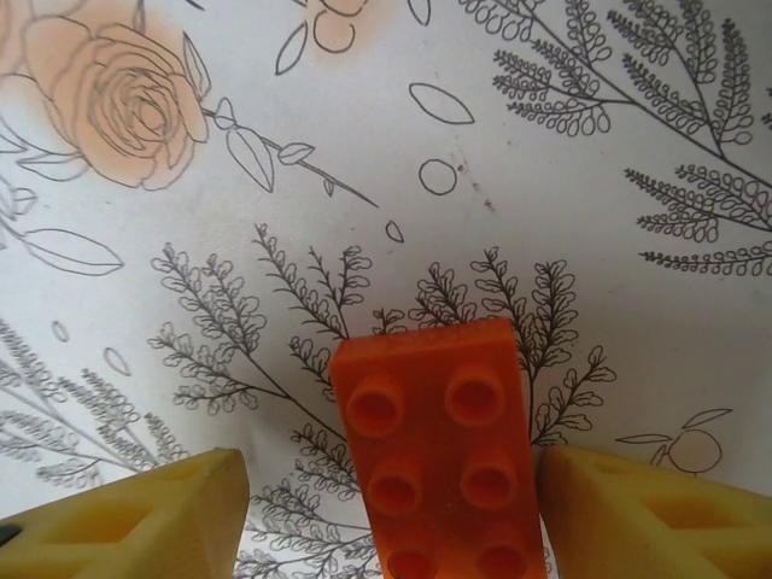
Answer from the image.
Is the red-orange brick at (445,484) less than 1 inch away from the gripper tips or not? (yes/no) yes
